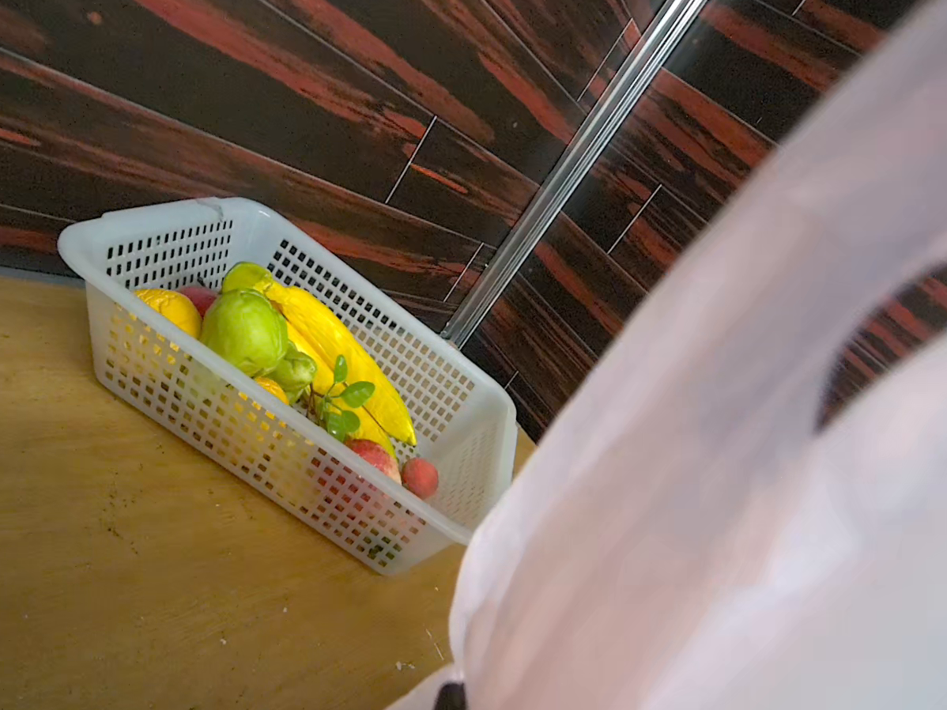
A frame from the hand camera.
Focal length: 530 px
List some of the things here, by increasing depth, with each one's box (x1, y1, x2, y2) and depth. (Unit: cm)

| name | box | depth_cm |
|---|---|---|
| green fruit | [200, 289, 291, 377] | 37.6 |
| yellow fruit | [136, 289, 201, 338] | 38.7 |
| green fruit | [221, 262, 274, 293] | 43.1 |
| green fruit | [270, 342, 318, 402] | 43.7 |
| yellow fruit | [261, 282, 417, 445] | 50.5 |
| small red fruit | [402, 458, 439, 499] | 50.7 |
| white plastic basket | [58, 198, 515, 574] | 58.9 |

